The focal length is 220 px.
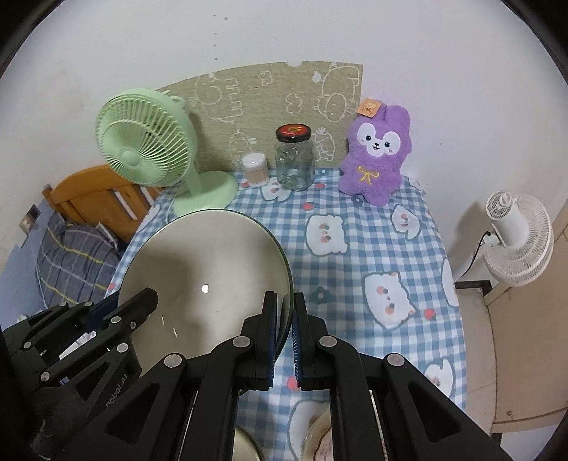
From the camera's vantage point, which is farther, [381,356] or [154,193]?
[154,193]

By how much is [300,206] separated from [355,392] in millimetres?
432

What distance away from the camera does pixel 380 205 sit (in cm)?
43.6

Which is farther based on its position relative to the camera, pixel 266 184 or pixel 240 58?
pixel 266 184

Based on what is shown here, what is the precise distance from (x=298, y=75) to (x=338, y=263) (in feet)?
1.275

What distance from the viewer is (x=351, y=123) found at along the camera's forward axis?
0.405m

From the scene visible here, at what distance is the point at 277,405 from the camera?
240 mm

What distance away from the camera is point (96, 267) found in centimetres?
68.5

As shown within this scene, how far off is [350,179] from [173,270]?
15.41 inches

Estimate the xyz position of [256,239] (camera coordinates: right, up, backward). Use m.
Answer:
(-0.017, 0.003, -0.143)

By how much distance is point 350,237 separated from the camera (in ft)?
1.310

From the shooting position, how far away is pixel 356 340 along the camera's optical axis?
285 mm

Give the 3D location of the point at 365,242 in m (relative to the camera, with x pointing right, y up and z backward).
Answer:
(0.156, 0.002, -0.391)

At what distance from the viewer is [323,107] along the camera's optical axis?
1.339ft

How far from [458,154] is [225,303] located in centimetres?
64.3

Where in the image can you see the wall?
(426, 53)

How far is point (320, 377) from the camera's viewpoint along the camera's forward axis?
0.206ft

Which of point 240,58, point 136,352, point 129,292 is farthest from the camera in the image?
point 240,58
